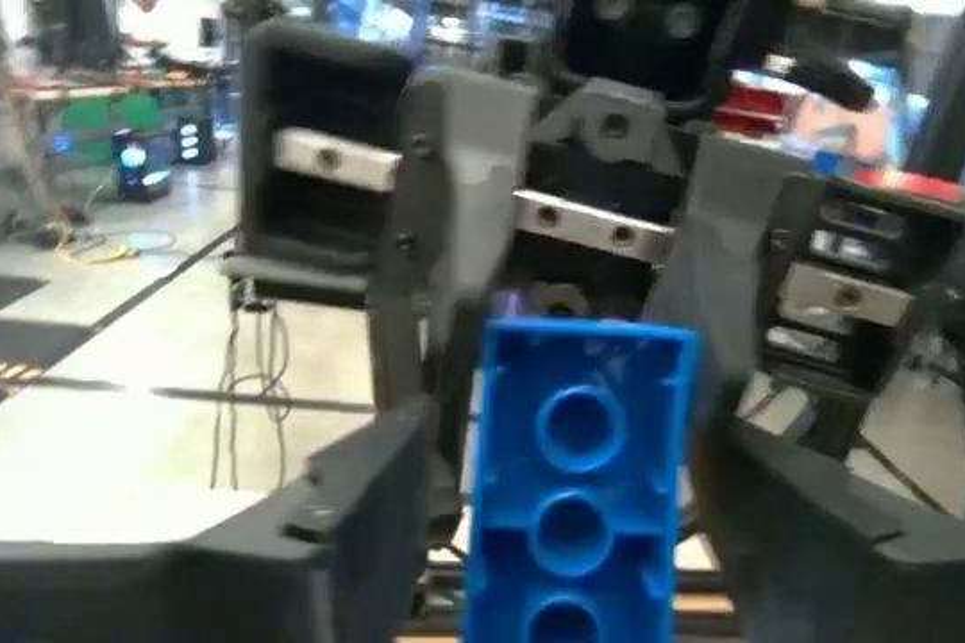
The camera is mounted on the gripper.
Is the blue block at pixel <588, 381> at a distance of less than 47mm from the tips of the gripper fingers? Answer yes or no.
yes
